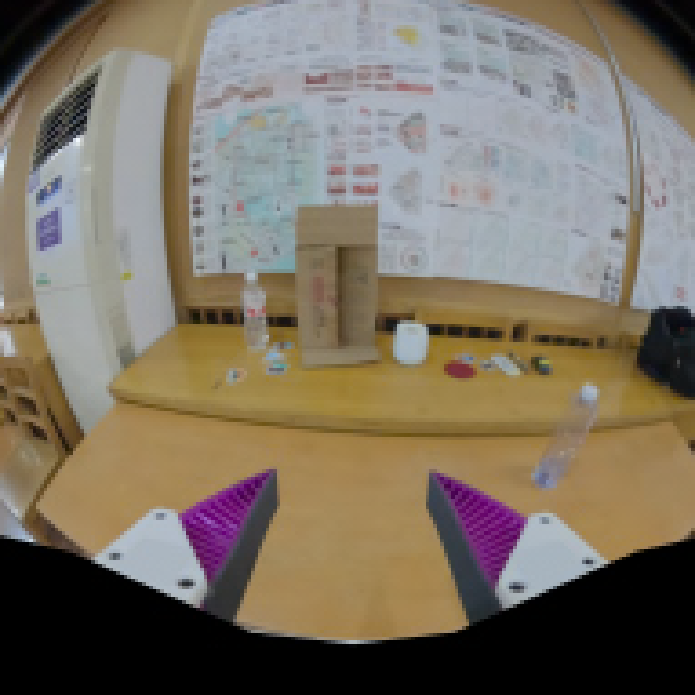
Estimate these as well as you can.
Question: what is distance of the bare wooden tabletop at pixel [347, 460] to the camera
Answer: Estimated at 606 mm.

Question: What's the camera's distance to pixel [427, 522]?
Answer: Looks like 471 mm.

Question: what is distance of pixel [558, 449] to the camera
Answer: Estimated at 466 mm.

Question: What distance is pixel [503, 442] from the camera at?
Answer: I'd say 640 mm.

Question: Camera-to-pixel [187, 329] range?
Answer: The camera is 1068 mm from pixel [187, 329].

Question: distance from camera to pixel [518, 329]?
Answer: It's roughly 1061 mm from the lens.

